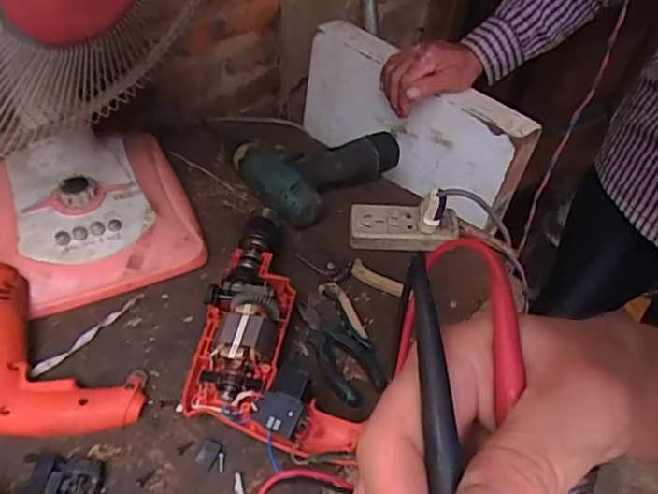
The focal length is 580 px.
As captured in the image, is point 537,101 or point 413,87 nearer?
point 413,87

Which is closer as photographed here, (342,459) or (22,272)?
(342,459)

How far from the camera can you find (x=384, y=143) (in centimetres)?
79.1

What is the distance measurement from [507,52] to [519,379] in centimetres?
70.5

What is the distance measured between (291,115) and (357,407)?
0.784 metres

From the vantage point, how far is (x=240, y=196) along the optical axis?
768 millimetres

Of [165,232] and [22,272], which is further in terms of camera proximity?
[165,232]

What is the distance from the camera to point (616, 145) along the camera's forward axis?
33.37 inches

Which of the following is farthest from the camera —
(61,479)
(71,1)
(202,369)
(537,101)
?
(537,101)

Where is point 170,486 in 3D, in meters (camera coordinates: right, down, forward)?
(-0.139, 0.211, 0.509)

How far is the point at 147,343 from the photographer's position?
60.4cm

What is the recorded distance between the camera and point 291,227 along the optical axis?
727 millimetres

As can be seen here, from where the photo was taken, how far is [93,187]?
656 millimetres

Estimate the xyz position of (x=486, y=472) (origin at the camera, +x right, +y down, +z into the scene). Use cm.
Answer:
(4.5, 6.5, 16.5)

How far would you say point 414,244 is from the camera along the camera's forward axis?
70.2 cm

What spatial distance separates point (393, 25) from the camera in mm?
1025

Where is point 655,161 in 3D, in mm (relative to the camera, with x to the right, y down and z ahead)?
(437, -114, 775)

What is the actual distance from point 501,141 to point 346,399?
1.291 feet

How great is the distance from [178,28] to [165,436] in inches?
16.12

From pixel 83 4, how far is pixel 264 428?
0.376m

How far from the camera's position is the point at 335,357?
610 mm

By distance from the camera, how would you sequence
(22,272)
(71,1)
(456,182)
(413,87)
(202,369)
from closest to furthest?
(71,1) < (202,369) < (22,272) < (413,87) < (456,182)

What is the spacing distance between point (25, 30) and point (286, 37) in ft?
2.396
